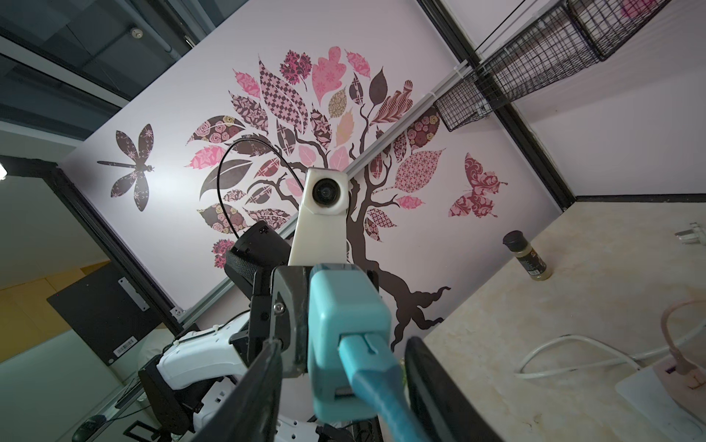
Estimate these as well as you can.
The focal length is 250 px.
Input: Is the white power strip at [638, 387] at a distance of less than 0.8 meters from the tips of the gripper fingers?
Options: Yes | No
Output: Yes
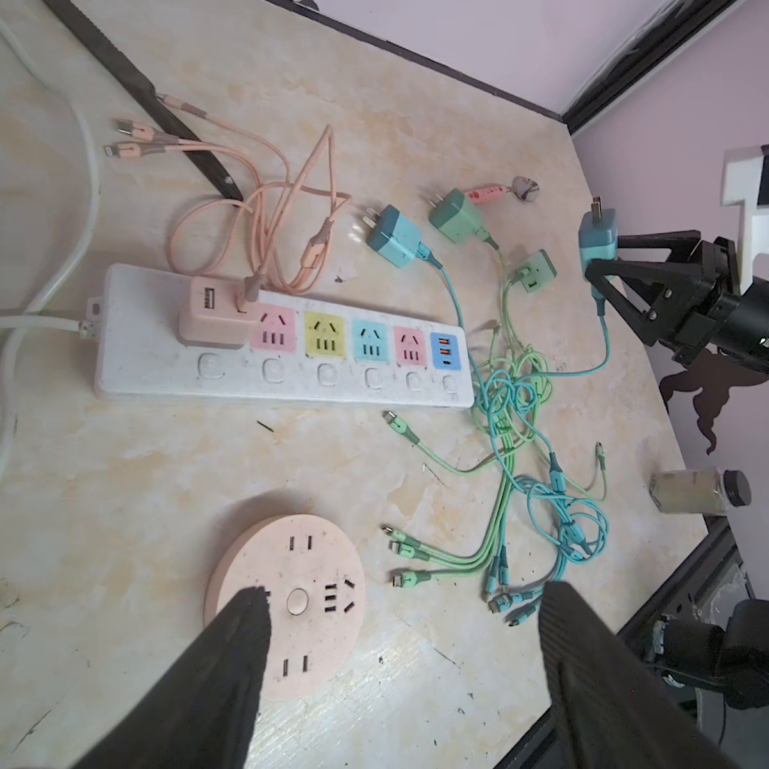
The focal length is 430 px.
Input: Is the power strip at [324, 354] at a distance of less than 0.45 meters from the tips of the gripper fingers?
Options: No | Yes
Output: Yes
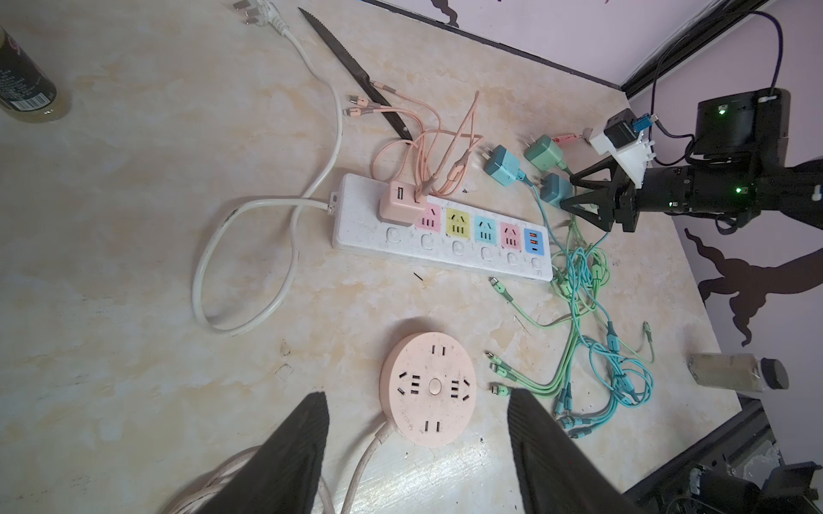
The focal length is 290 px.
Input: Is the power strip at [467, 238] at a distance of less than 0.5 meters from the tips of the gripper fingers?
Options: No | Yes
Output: Yes
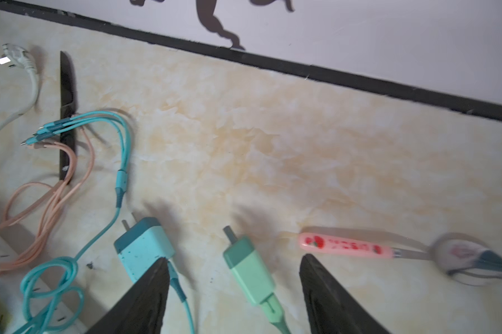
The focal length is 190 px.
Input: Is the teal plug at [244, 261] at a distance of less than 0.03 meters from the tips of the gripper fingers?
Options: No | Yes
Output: No
